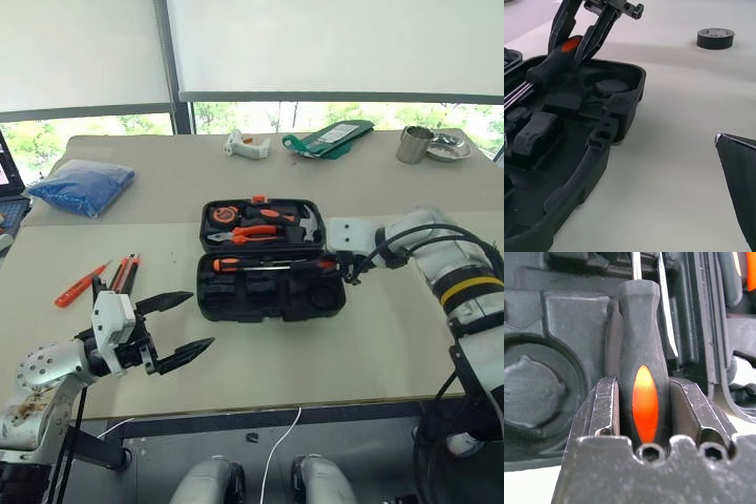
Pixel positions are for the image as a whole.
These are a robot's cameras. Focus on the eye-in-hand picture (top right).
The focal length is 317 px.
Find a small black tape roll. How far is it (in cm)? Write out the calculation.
Pixel: (715, 37)
Edge pixels: (697, 39), (733, 39)
Span in the image = 733 - 697 = 36 px
True span ≈ 4.9 cm
Distance from the camera = focal length · true span / span in the image = 317 · 4.9 / 36 = 43.1 cm
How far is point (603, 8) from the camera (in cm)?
29.2
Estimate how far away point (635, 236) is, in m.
0.178
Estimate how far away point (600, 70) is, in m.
0.332
